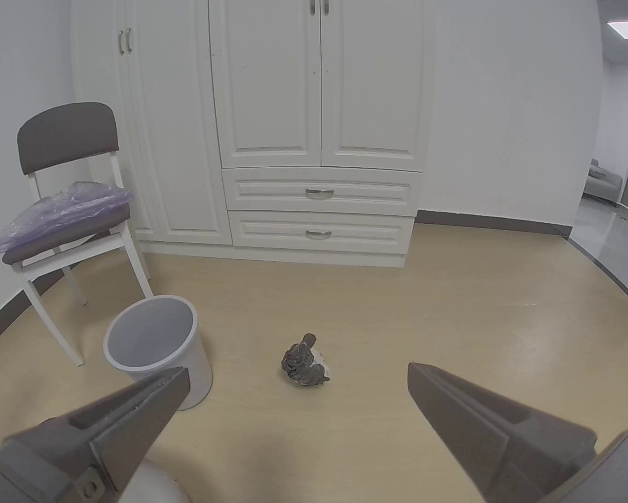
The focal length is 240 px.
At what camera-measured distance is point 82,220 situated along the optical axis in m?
0.449

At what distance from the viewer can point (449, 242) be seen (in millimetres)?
1326

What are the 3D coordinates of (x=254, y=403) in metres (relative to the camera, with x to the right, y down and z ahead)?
(-0.149, 0.394, 0.548)

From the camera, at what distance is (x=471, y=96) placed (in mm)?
1118

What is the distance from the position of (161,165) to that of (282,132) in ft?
1.835

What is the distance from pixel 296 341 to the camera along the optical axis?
2.416 ft

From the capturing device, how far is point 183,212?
1.013 m

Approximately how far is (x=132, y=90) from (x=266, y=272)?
1004mm

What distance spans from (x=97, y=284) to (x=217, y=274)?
0.638 m

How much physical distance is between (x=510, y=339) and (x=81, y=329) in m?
1.626

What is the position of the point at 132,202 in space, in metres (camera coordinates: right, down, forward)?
(-0.903, -0.248, 0.992)

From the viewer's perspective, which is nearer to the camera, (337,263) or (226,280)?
(226,280)

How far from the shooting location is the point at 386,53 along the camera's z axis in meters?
0.653

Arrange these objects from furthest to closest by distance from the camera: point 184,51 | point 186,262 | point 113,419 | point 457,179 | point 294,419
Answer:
point 457,179
point 186,262
point 184,51
point 294,419
point 113,419

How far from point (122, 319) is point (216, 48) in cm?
92.6

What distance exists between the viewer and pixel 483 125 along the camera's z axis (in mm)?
1194

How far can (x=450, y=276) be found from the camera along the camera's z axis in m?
1.040

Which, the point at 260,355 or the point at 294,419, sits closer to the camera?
the point at 294,419

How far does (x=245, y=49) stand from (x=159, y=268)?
1.030 m

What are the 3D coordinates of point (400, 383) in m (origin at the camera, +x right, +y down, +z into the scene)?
(0.245, 0.366, 0.607)

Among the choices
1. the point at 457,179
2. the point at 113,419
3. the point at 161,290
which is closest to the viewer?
the point at 113,419

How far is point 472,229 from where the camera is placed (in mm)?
1495
